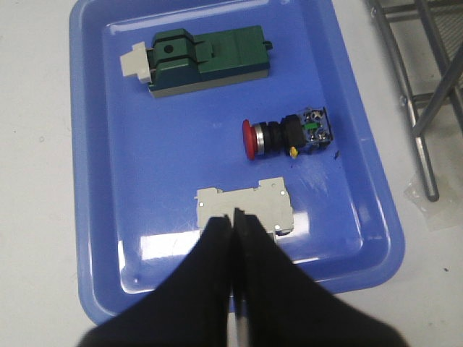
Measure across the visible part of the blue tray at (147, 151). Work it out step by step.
Physical span ≈ 26.4 cm
Edges: (74, 162), (375, 149)
Span in the image = √((375 - 74)² + (162 - 149)²) = 301 px
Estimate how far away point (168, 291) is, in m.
0.07
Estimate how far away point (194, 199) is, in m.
0.33
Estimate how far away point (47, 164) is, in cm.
35.2
